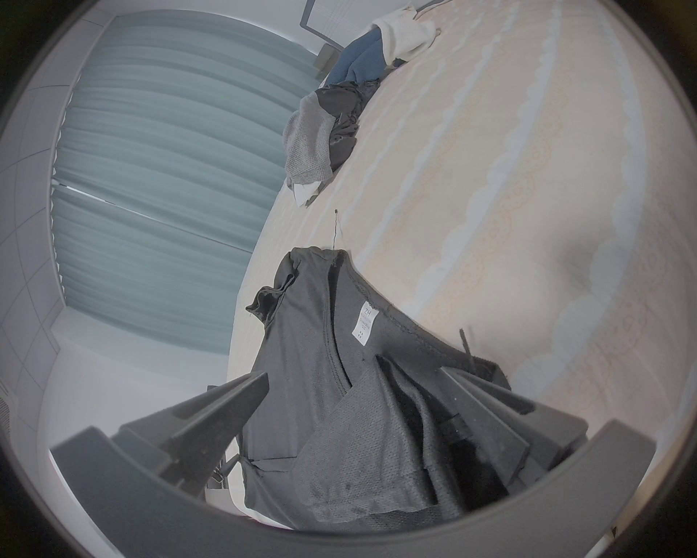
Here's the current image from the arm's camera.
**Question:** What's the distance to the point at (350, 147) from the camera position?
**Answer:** Around 0.283 m

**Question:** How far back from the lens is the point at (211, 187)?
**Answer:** Around 1.197 m

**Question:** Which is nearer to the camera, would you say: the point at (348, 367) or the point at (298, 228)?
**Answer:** The point at (348, 367)

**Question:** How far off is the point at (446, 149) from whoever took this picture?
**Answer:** Around 0.124 m

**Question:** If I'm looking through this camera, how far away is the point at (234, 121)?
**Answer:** Around 0.986 m

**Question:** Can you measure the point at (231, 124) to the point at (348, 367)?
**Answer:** Around 1.689 m

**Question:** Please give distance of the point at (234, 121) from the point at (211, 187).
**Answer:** Around 0.533 m

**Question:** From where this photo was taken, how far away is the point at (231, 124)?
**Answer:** Around 0.987 m

